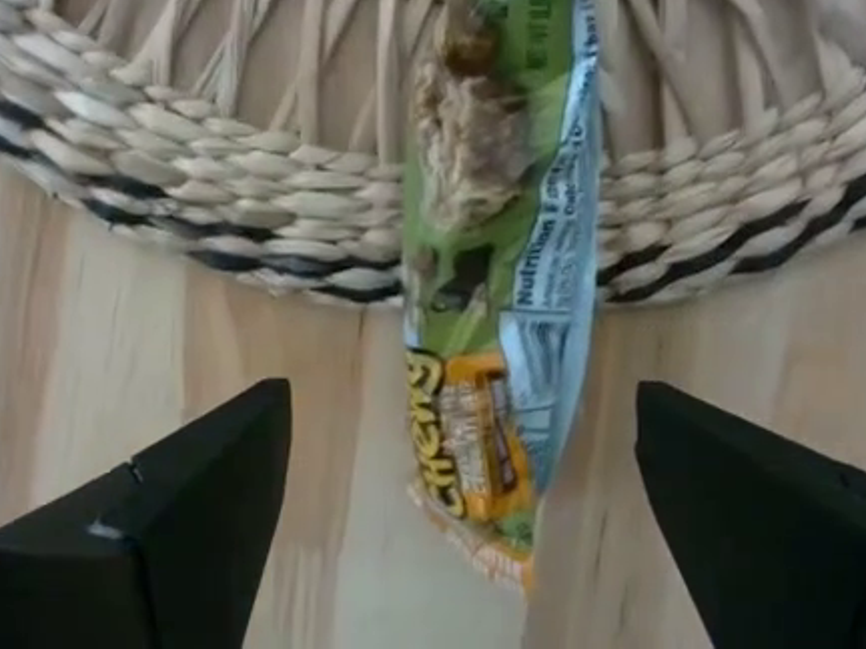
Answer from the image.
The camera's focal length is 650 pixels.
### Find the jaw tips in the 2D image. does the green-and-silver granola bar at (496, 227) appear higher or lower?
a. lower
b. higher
b.

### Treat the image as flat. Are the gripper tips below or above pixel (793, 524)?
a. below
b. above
b.

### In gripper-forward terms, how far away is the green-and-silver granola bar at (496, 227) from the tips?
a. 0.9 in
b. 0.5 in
b.

